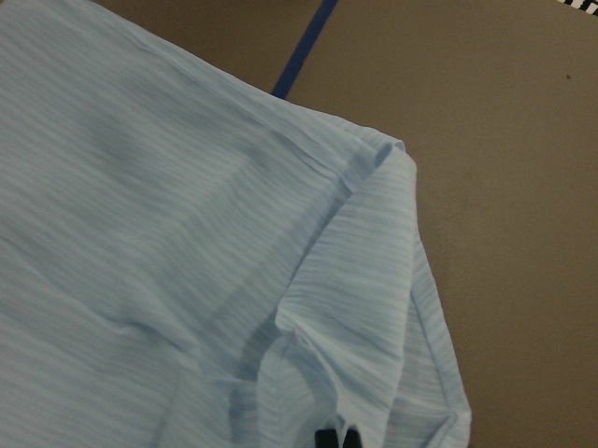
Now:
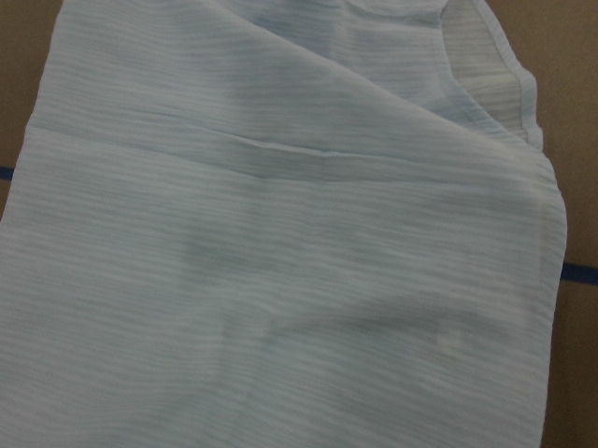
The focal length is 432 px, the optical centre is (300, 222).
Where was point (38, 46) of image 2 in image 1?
out of view
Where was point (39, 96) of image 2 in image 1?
out of view
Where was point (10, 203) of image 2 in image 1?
out of view
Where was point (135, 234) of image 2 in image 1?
out of view
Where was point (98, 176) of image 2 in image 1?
out of view
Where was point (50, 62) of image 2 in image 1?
out of view
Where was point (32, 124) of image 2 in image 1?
out of view
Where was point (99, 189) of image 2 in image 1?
out of view
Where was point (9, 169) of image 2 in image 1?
out of view
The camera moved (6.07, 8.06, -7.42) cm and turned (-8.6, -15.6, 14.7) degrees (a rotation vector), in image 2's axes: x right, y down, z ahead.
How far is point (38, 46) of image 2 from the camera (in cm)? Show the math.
Same point in image 1: out of view, so can't triangulate
Depth ≈ 36.0 cm
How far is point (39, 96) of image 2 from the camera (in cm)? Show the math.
Same point in image 1: out of view, so can't triangulate
Depth ≈ 34.4 cm
